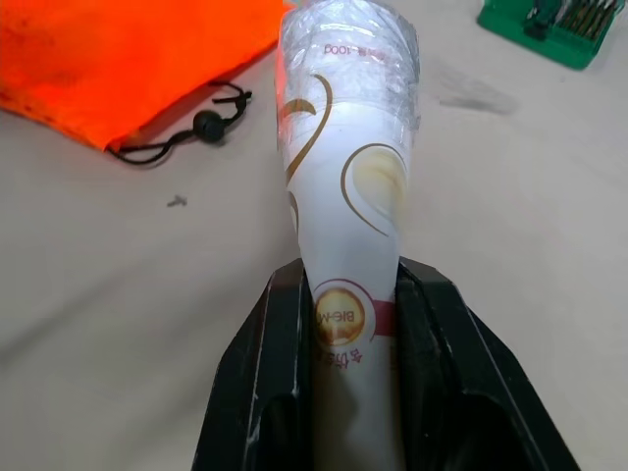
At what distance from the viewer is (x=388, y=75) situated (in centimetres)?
9.9

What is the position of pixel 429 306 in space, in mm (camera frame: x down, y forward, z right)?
(13, 68, 21)

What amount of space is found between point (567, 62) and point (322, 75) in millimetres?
336

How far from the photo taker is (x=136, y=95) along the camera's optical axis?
0.196 meters

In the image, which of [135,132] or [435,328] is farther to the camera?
[135,132]

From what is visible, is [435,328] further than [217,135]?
No

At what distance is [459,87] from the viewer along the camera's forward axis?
279 mm

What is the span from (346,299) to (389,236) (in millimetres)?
16

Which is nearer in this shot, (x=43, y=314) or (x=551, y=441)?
(x=551, y=441)

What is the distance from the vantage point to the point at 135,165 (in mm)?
188

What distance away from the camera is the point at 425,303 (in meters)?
0.069

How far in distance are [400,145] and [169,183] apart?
0.127 meters

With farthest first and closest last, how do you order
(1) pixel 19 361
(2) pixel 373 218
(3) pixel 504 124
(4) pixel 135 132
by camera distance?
(3) pixel 504 124 > (4) pixel 135 132 > (1) pixel 19 361 > (2) pixel 373 218

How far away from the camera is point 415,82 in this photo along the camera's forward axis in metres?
0.112

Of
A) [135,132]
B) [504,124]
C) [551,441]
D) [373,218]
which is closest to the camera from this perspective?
[551,441]

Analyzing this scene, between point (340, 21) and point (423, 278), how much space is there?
72 millimetres

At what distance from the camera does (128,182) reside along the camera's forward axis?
0.181m

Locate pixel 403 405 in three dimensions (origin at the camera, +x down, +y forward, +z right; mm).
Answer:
(30, 68, 17)

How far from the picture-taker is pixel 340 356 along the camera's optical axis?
2.73 inches

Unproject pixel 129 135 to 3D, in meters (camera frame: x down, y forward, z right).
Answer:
(-0.047, 0.182, -0.085)

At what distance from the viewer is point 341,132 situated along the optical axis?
0.087 metres

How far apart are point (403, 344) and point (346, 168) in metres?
0.038
